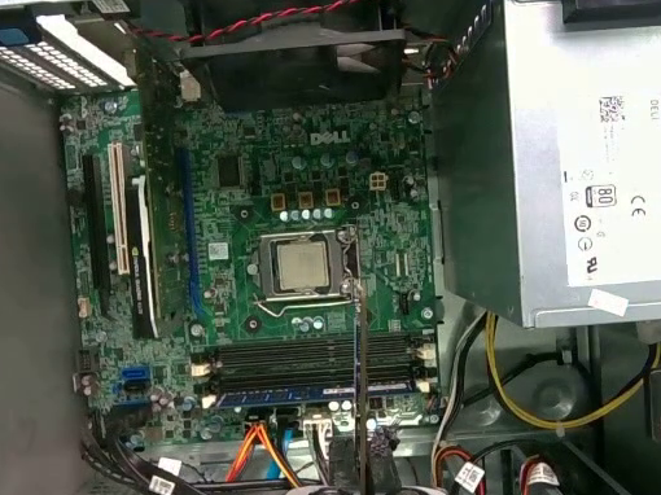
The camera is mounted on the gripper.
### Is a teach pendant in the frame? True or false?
False.

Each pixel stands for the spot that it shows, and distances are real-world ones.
### How far from the spot at 55,68 is the spot at 620,130?
~29.3 cm.

### At what distance from the camera does the spot at 351,184 appear?
~34.6 cm.

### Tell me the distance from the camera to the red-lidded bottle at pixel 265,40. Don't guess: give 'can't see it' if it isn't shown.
can't see it

### Depth reading at the ram at pixel 303,355? Don't guess: give 'can't see it' if it isn't shown.
~34.4 cm.

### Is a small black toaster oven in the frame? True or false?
False.

